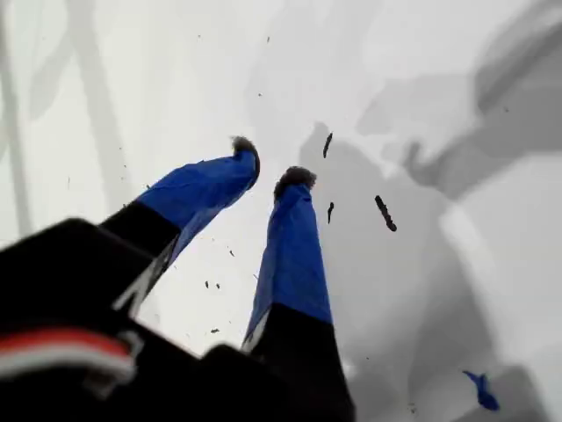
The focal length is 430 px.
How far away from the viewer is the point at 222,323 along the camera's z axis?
241 mm

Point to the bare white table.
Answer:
(457, 263)
